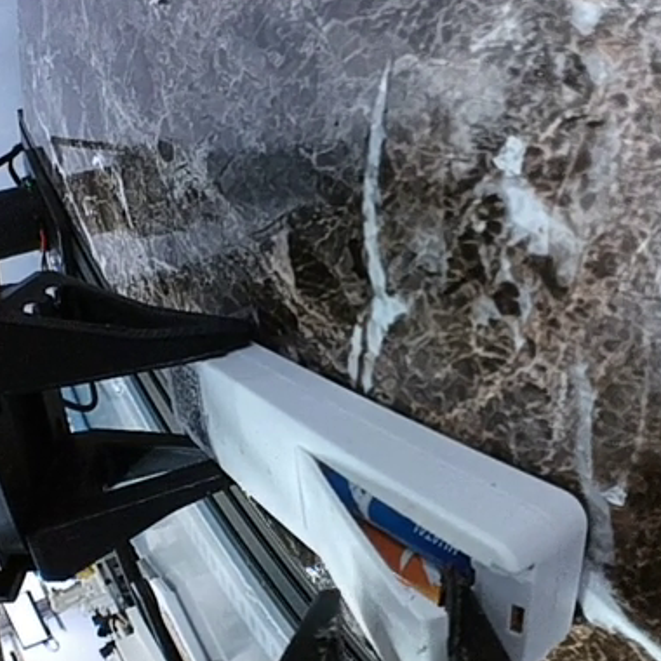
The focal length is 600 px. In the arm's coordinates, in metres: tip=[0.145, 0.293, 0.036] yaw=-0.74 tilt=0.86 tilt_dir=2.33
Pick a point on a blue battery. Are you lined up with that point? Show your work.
Blue battery: pixel (364, 507)
Where the gripper would land, going straight down: (395, 610)
Offset right in the picture ≈ -0.018 m
Offset up in the picture ≈ 0.008 m
Picture right, in the arm's axes = (cos(yaw), sin(yaw)) = (cos(-0.74), sin(-0.74)) = (0.738, -0.674)
Picture up, in the arm's axes = (-sin(yaw), cos(yaw)) = (0.674, 0.738)
Move = offset right · picture right + offset up · picture up = -0.018 · (0.738, -0.674) + 0.008 · (0.674, 0.738) = (-0.008, 0.018) m
New position = tip + move = (0.145, 0.293) + (-0.008, 0.018) = (0.137, 0.311) m
Distance to move = √((-0.008)² + 0.018²) = 0.01970 m
Lined up (within 0.02 m)? 0.01970 < 0.02, so yes
